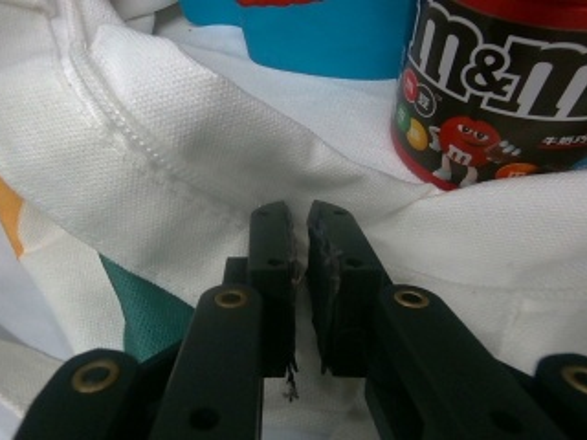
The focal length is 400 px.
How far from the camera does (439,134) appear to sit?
11.5 cm

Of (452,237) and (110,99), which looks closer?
(110,99)

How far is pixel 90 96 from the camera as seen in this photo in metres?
0.078

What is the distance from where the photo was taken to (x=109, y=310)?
109mm

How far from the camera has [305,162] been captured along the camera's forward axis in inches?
3.65

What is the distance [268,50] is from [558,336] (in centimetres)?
14.0

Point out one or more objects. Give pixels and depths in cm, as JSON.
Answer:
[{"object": "can", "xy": [521, 83], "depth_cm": 9.0}]

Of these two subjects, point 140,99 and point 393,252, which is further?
point 393,252

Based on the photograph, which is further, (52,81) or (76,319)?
(76,319)

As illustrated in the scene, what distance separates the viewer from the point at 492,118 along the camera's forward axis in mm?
100

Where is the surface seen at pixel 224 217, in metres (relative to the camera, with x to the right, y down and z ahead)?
(-0.015, -0.001, 0.087)

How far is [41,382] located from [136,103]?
0.229 feet

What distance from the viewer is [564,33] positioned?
79 millimetres

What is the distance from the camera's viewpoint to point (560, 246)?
91 mm

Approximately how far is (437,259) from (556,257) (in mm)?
24

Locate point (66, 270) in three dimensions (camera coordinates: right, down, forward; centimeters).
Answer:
(-7.1, 1.6, 11.9)

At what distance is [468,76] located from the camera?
0.315 feet

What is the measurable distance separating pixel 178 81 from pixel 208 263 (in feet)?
0.132
